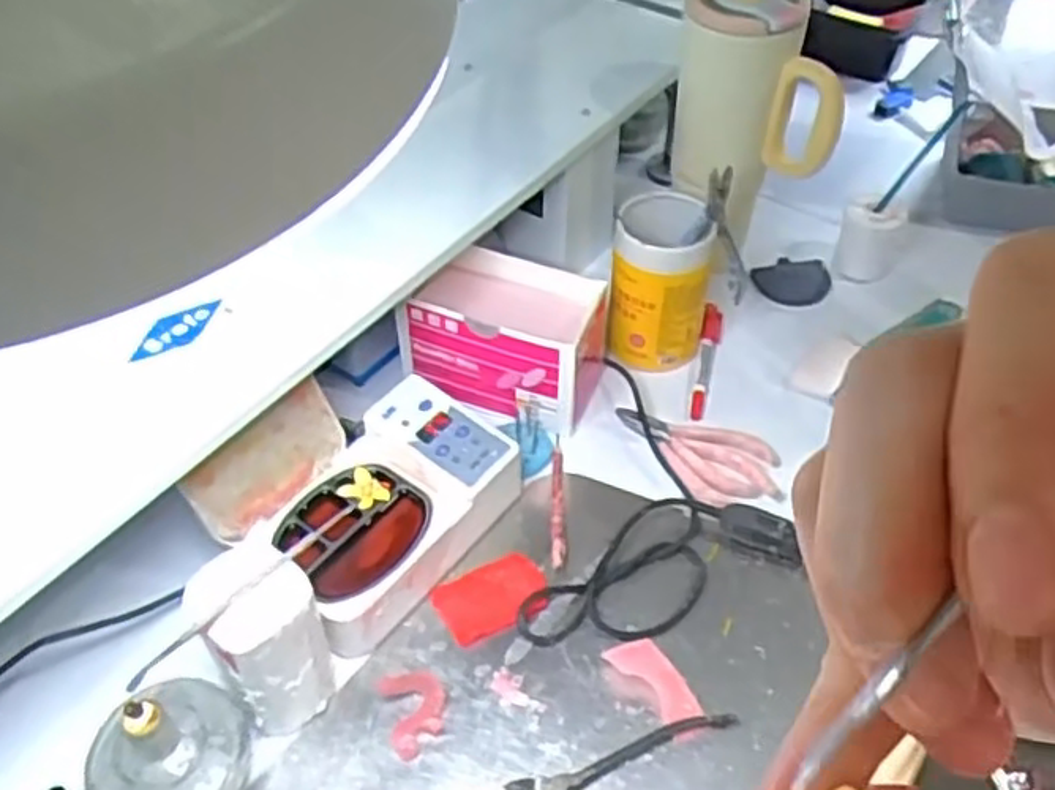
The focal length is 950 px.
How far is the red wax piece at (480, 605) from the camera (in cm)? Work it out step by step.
Edges: (442, 622), (544, 575)
True size ≈ 8.1 cm
Size in pixels = sqrt((544 - 442)^2 + (622 - 575)^2) = 112 px
Distance = focal length * true size / size in pixels = 950 * 8.1 / 112 = 68.7 cm
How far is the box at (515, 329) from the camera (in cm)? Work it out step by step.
Edges: (399, 308), (601, 371)
True size ≈ 17.5 cm
Size in pixels = sqrt((601 - 399)^2 + (371 - 308)^2) = 212 px
Distance = focal length * true size / size in pixels = 950 * 17.5 / 212 = 78.4 cm
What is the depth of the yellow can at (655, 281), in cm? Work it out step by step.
Edges: (671, 190), (649, 372)
True size ≈ 15.6 cm
Size in pixels = sqrt((671 - 649)^2 + (372 - 190)^2) = 183 px
Distance = focal length * true size / size in pixels = 950 * 15.6 / 183 = 81.0 cm
